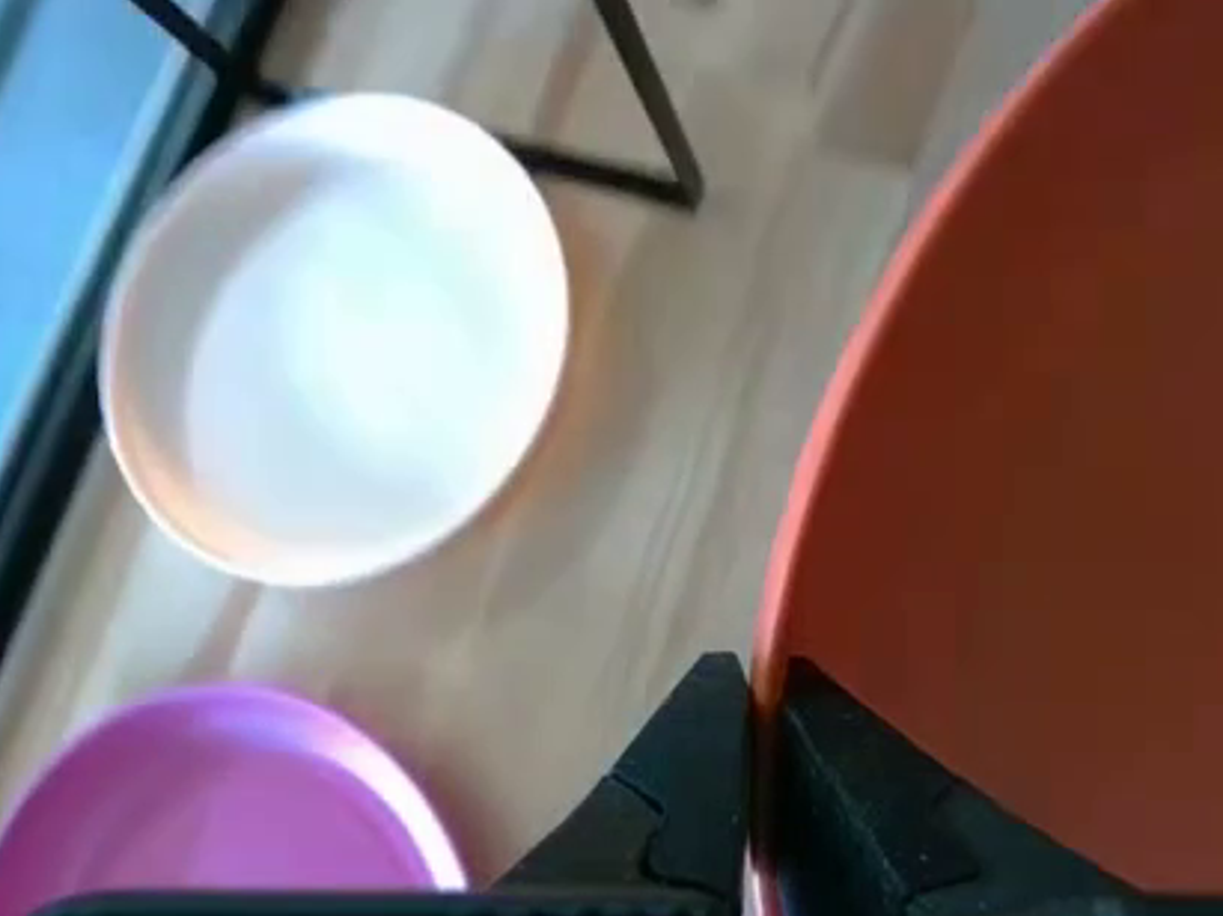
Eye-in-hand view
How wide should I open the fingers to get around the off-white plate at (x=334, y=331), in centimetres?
18.8
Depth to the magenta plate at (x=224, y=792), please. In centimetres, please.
34.6
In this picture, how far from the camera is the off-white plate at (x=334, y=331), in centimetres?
37.4
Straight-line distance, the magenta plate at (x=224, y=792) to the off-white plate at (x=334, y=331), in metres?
0.177
